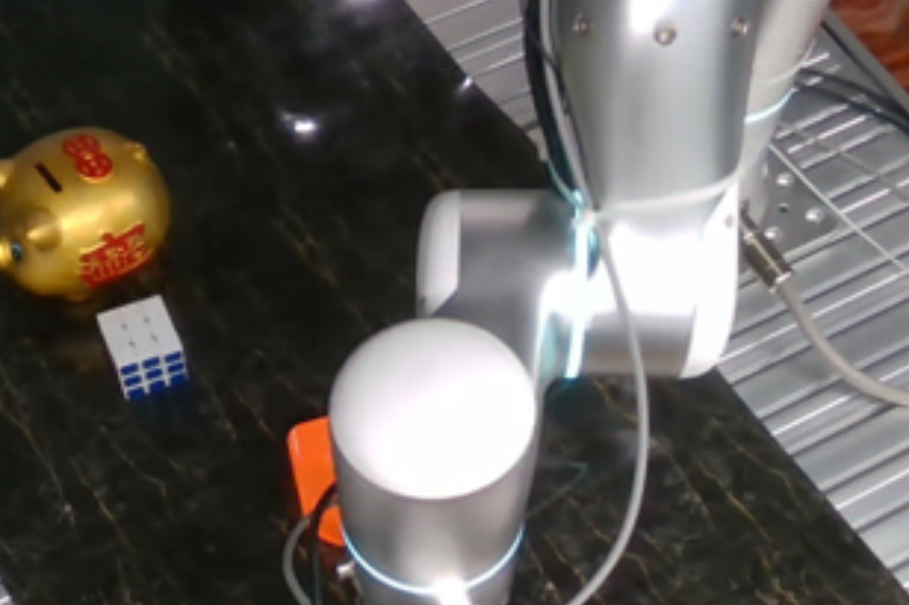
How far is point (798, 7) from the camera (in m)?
0.979
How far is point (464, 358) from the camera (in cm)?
59.1
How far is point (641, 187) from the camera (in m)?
0.659
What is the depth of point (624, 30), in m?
0.619
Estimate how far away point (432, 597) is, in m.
0.714
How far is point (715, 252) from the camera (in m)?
0.677
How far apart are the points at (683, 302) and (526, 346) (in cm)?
12.4
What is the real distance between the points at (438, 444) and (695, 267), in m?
0.187
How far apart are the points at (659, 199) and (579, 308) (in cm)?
6.7
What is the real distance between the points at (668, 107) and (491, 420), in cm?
17.9
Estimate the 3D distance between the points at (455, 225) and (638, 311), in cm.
10.2
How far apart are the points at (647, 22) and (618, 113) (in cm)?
4.5
